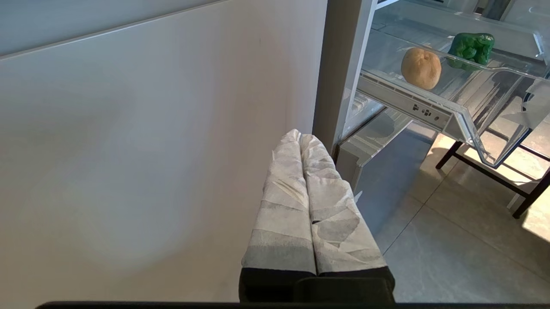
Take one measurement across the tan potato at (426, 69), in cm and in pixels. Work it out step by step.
True size ≈ 7.7 cm
Edges: (401, 61), (440, 74)
Apparent size = √((440 - 401)² + (74 - 61)²) = 41 px
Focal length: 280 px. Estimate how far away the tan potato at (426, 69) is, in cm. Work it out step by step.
Depth = focal length × true size / apparent size = 280 × 7.7 / 41 = 52.6 cm
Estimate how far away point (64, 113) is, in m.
0.207
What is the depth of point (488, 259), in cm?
118.6
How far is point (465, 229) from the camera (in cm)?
128.3
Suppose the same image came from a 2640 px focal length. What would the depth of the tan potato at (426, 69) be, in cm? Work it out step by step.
Depth = focal length × true size / apparent size = 2640 × 7.7 / 41 = 495.8 cm
